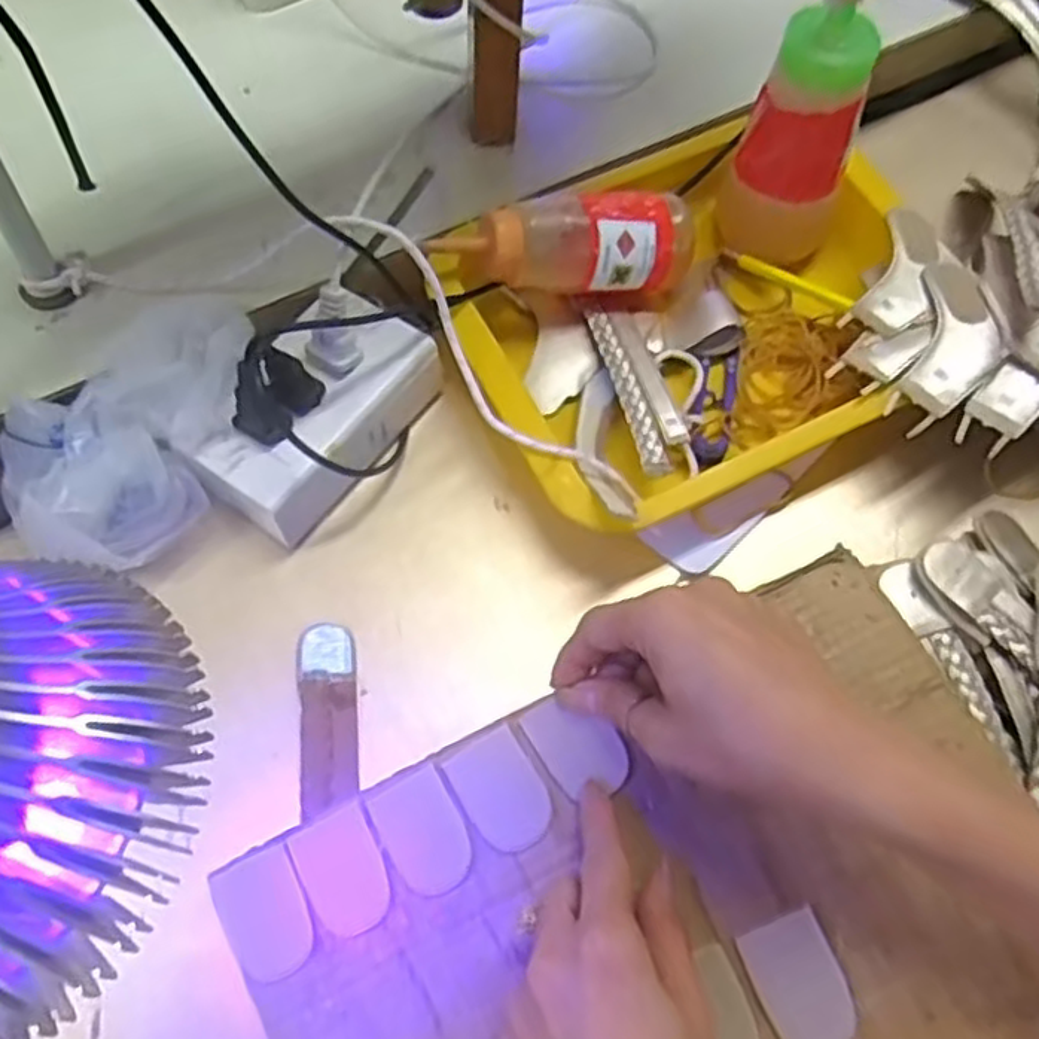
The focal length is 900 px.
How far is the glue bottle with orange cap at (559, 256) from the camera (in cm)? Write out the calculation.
Opposite edges: (424, 249), (694, 249)
True size ~ 14.3 cm
Apparent size = 694 - 424 = 270 px
Distance = focal length * true size / apparent size = 900 * 14.3 / 270 = 47.7 cm
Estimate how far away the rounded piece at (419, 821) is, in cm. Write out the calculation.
Opposite edges: (393, 778), (454, 888)
True size ~ 5.2 cm
Apparent size = sqrt((454 - 393)**2 + (888 - 778)**2) = 126 px
Distance = focal length * true size / apparent size = 900 * 5.2 / 126 = 37.1 cm
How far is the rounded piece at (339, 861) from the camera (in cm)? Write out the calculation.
Opposite edges: (319, 818), (368, 930)
True size ~ 5.0 cm
Apparent size = sqrt((368 - 319)**2 + (930 - 818)**2) = 122 px
Distance = focal length * true size / apparent size = 900 * 5.0 / 122 = 36.9 cm
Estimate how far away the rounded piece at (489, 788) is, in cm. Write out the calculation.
Opposite edges: (469, 742), (532, 845)
True size ~ 5.1 cm
Apparent size = sqrt((532 - 469)**2 + (845 - 742)**2) = 121 px
Distance = focal length * true size / apparent size = 900 * 5.1 / 121 = 37.9 cm
